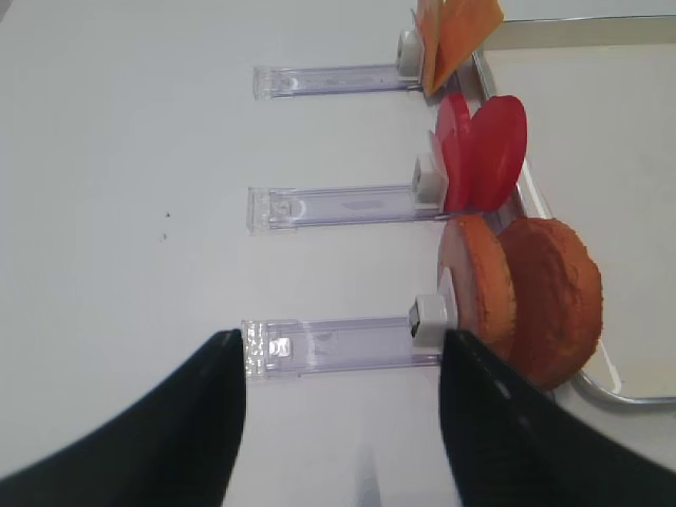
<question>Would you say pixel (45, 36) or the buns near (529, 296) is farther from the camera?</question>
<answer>pixel (45, 36)</answer>
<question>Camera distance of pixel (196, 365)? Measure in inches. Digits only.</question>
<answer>3.8</answer>
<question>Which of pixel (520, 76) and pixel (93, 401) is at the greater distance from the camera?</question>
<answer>pixel (520, 76)</answer>
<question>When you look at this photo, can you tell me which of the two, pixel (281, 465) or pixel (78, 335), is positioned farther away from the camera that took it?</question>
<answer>pixel (78, 335)</answer>
